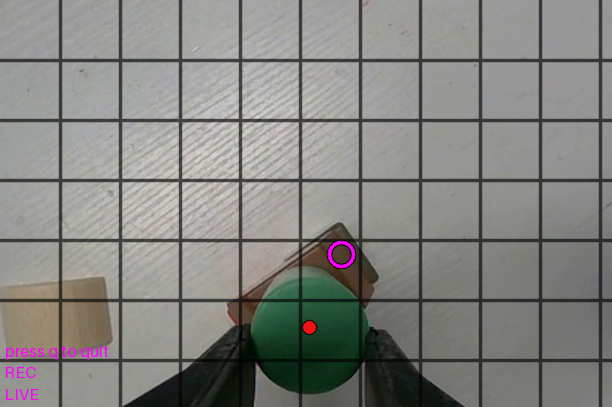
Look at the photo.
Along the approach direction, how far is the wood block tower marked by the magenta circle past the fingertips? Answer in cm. 6.1 centimeters
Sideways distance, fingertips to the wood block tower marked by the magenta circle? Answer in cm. right 0.9 centimeters
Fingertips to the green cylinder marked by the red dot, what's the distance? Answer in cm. 1.4 centimeters
